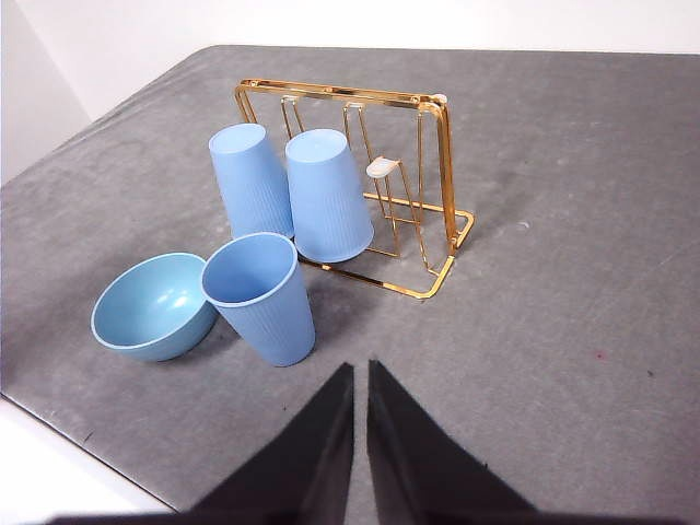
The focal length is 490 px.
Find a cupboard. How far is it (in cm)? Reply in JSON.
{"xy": [443, 164], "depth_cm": 42.8}
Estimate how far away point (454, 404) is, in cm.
39.8
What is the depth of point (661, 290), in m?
0.431
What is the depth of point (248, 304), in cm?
37.0
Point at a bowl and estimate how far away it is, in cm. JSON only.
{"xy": [148, 307], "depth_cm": 52.0}
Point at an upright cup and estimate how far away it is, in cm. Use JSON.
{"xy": [264, 299], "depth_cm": 37.2}
